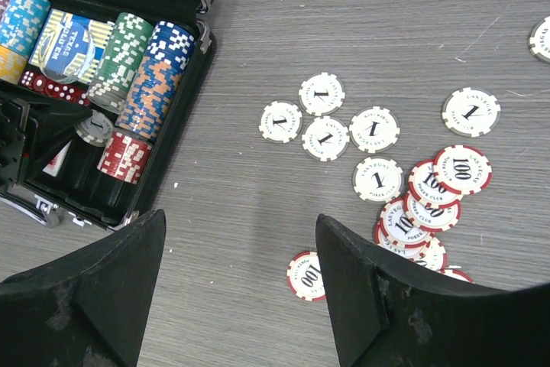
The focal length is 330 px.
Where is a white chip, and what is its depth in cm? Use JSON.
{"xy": [379, 172], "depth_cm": 26.8}
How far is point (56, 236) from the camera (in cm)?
35.1
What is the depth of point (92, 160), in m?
0.333
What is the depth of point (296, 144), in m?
0.292
